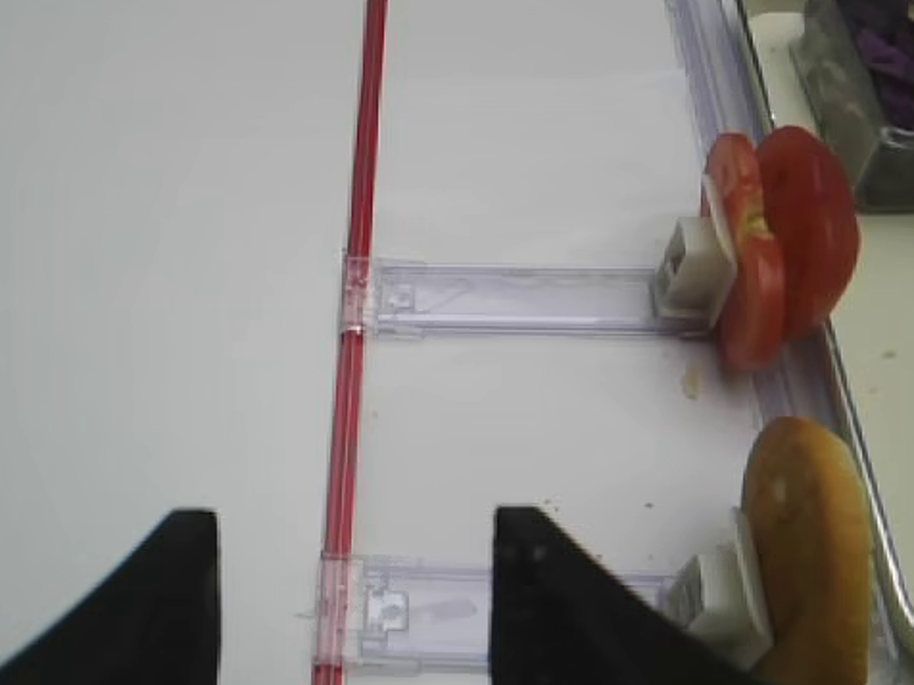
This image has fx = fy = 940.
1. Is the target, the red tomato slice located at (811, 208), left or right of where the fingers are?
For the red tomato slice located at (811, 208), it's right.
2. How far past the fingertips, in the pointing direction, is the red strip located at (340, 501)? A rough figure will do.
Roughly 21 centimeters ahead of the tips.
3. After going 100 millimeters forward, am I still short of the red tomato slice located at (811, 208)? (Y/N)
Y
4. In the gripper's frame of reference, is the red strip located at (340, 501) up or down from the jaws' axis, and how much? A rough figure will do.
For the arm to point straight at the red strip located at (340, 501), its up/down shift in the gripper frame is 11 centimeters down.
